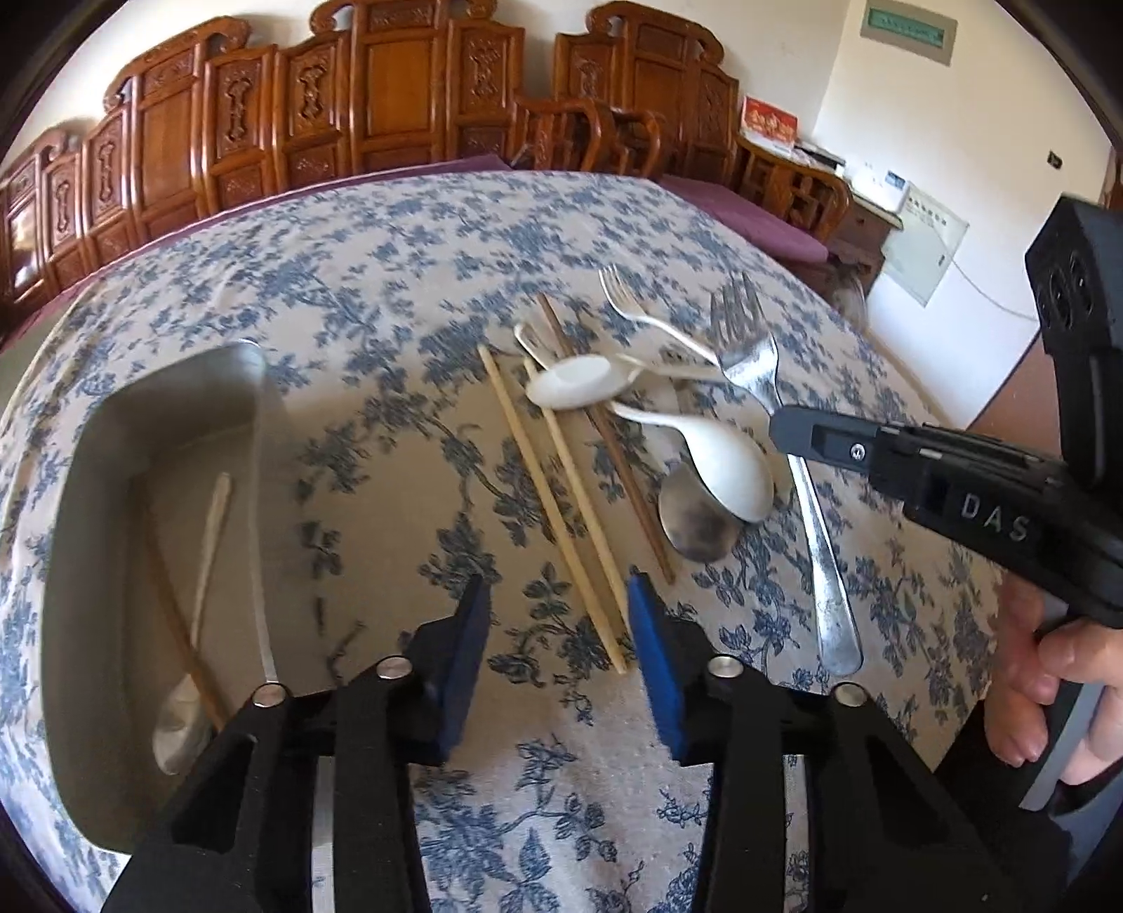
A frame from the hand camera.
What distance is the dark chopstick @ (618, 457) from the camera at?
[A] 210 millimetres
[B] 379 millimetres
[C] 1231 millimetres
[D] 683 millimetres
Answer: [A] 210 millimetres
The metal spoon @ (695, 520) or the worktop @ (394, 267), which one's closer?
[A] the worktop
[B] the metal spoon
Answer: [B] the metal spoon
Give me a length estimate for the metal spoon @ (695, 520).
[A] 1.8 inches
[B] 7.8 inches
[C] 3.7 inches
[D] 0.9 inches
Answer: [A] 1.8 inches
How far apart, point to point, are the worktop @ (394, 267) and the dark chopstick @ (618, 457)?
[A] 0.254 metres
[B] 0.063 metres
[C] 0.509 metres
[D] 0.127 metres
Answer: [A] 0.254 metres
